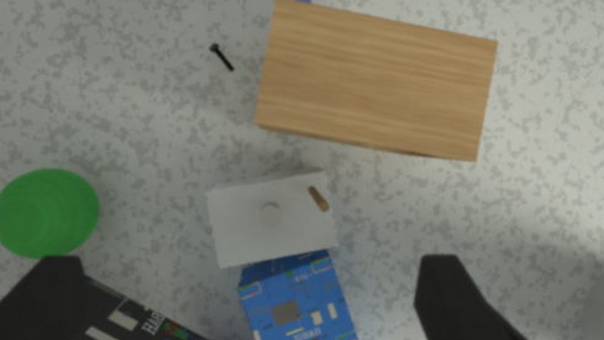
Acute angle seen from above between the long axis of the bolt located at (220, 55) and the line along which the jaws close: 51 deg
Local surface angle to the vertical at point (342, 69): 90 deg
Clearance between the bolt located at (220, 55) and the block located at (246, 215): 3.1 inches
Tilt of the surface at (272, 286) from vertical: 89 deg
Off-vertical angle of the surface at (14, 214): 80 deg
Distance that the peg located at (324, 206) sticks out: 2.4 inches
